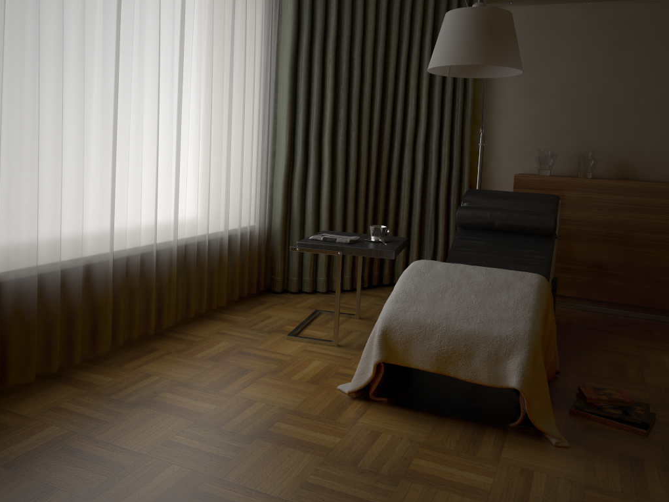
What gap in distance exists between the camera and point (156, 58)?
273 centimetres

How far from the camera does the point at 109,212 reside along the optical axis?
2.58 meters

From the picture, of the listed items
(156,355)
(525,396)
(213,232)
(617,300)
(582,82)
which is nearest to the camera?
(525,396)

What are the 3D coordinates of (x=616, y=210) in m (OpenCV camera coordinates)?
(1.87, -0.27, 3.83)

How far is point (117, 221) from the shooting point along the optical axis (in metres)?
2.69

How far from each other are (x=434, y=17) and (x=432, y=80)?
0.46 m

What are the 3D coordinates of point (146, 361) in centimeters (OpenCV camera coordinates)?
(-86, 50, 271)

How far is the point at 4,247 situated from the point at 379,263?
267cm

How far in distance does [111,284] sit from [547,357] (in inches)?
76.1

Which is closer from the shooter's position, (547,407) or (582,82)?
(547,407)

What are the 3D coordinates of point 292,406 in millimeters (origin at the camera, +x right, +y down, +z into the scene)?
(-164, 603, 2330)

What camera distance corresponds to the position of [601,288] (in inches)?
155

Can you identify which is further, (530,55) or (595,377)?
(530,55)

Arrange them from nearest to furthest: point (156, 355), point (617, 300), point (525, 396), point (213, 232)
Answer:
point (525, 396) < point (156, 355) < point (213, 232) < point (617, 300)

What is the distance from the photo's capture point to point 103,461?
1879mm

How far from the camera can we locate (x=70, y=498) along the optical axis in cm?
169

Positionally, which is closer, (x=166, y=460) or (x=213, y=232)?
(x=166, y=460)

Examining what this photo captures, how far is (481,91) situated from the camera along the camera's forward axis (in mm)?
4471

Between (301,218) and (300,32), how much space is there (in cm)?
125

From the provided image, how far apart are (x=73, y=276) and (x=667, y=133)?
3889mm

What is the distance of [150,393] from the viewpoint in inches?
93.8

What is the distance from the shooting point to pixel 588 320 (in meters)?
3.75

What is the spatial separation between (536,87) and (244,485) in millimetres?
3645
